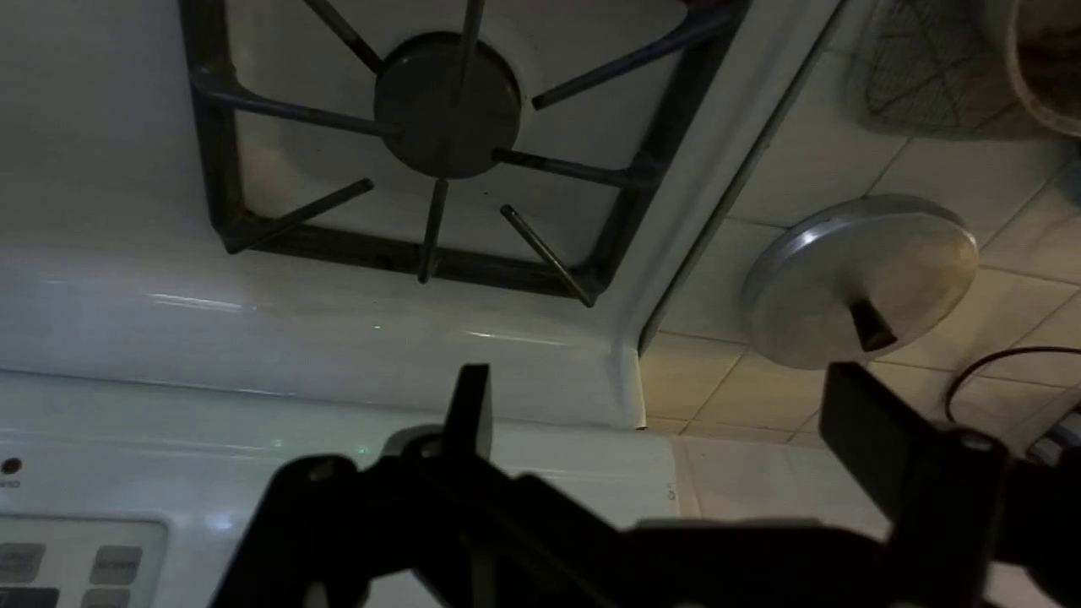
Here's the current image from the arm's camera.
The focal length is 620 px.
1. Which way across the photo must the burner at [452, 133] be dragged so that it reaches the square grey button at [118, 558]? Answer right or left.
left
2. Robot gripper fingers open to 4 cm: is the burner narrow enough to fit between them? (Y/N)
N.
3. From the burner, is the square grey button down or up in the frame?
down
